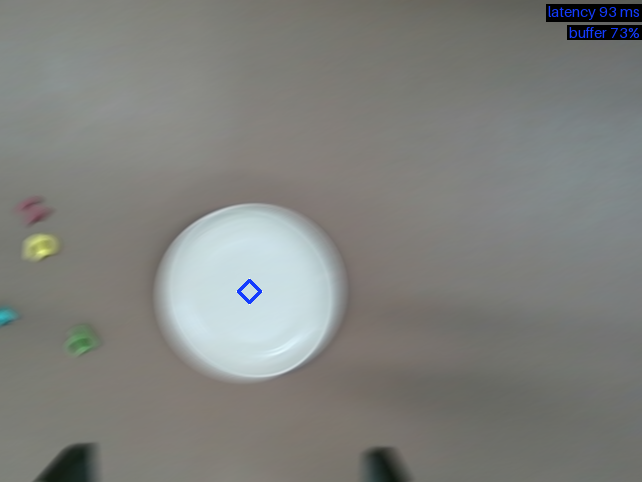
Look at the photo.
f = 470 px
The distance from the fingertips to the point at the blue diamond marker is 37.7 cm.
